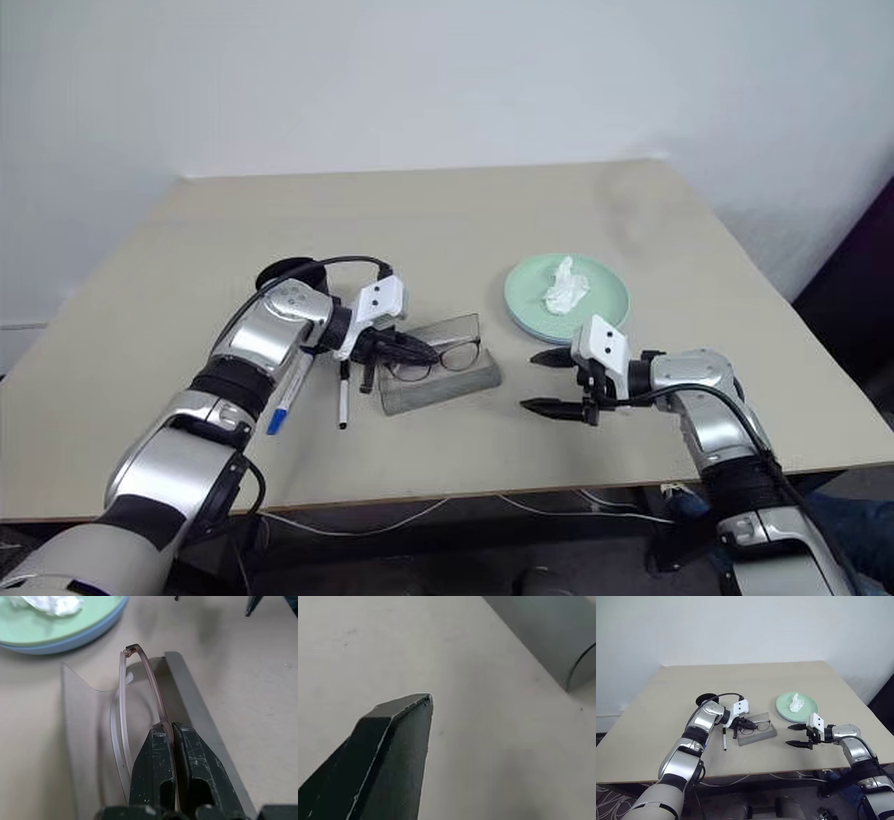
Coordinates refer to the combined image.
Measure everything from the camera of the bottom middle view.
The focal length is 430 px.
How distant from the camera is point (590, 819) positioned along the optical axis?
0.129m

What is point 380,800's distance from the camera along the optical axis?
0.072m

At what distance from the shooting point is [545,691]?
156mm

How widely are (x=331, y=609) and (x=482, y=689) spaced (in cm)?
7.1

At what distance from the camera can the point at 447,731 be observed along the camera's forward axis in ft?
0.481

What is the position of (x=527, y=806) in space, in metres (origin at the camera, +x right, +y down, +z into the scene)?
(0.025, 0.030, 0.132)

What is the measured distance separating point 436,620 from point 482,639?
21 millimetres

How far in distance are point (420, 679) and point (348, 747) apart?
8.5cm

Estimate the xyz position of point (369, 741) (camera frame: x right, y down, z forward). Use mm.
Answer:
(-13, 6, 77)

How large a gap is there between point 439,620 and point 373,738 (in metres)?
0.106

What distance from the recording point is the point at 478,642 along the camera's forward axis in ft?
0.553

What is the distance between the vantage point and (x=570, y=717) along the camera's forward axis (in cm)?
15.0

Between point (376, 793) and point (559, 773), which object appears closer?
point (376, 793)

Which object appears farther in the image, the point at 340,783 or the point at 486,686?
the point at 486,686

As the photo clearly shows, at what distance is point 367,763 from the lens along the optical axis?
0.073m

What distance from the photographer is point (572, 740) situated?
0.476 ft

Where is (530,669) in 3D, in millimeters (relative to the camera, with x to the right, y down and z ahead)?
(32, -14, 161)

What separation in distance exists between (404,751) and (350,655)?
8.9cm

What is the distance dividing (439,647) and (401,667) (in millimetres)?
17

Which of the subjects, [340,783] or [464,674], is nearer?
[340,783]

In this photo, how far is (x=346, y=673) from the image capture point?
16.1cm
